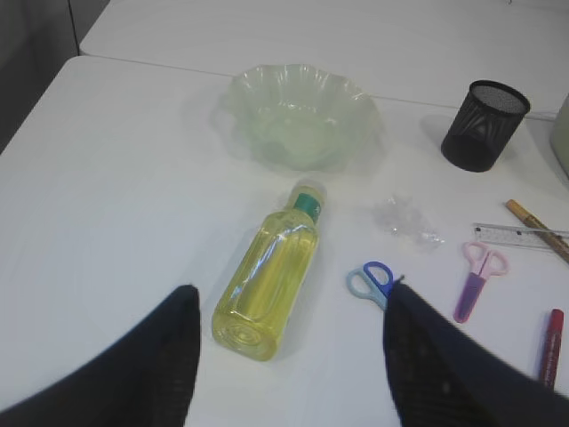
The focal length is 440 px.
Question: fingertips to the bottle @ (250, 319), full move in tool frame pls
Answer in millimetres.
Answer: Left by 32 mm, down by 146 mm and forward by 194 mm.

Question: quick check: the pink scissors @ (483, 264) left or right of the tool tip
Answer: Right.

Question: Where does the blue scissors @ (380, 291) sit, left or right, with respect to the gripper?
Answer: Right.

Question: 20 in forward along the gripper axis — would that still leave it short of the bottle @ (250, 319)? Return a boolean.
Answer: False

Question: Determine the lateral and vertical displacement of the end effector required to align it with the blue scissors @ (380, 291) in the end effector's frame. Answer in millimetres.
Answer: Right by 95 mm and down by 181 mm.

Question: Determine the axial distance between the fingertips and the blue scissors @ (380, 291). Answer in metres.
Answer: About 0.290 m.

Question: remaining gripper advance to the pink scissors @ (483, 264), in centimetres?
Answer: About 34.2 cm.

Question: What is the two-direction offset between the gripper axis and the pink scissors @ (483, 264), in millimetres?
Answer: Right by 221 mm and down by 177 mm.

